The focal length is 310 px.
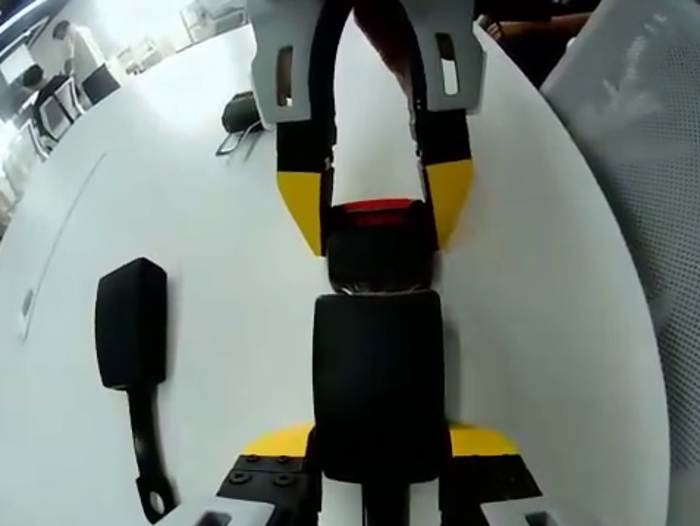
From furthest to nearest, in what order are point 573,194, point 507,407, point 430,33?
1. point 573,194
2. point 507,407
3. point 430,33

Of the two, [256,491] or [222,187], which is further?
[222,187]

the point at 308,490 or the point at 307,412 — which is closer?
the point at 308,490

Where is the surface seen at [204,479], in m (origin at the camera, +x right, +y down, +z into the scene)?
(-0.080, 0.112, 0.122)

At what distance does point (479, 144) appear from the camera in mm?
205

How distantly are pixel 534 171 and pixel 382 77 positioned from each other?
180 millimetres

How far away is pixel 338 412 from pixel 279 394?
1.96 inches

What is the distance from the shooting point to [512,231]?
0.165 metres

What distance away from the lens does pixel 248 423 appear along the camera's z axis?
0.445 feet

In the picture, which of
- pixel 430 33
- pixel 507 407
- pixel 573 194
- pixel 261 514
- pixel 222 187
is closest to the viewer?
pixel 261 514

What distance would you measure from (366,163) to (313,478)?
0.189m

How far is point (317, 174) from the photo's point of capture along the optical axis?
0.131m

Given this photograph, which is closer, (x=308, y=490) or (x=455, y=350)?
(x=308, y=490)

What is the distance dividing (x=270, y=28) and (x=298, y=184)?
0.072m

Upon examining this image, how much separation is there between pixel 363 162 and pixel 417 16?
121 mm

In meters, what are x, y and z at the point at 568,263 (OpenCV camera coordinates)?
(0.127, -0.001, 0.149)

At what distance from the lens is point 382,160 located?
8.19 inches

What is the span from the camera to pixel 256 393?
143 mm

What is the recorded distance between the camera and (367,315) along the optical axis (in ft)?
0.379

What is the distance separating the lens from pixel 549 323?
0.135 metres

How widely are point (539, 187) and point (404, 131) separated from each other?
4.27 inches

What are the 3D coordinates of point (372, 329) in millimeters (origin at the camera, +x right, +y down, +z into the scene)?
(8, 25, 113)

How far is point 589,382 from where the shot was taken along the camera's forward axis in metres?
0.115
